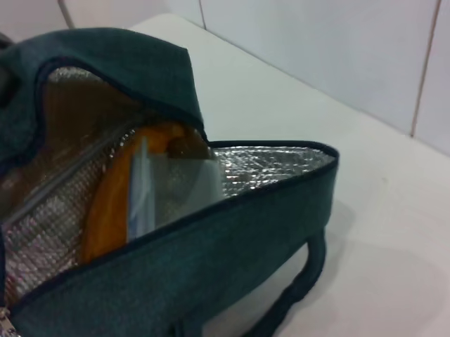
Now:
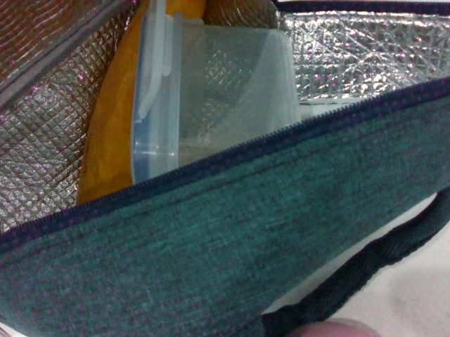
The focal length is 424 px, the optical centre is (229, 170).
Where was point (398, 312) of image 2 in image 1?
out of view
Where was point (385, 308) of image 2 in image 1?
out of view
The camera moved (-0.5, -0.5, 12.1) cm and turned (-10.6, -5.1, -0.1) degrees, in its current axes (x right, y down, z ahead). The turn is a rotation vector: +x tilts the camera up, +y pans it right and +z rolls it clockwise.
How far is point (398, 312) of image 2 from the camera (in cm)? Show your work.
Same point in image 1: out of view, so can't triangulate
Depth by eye ≈ 24.5 cm
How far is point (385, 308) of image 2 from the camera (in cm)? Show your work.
Same point in image 1: out of view, so can't triangulate
Depth by eye ≈ 24.7 cm
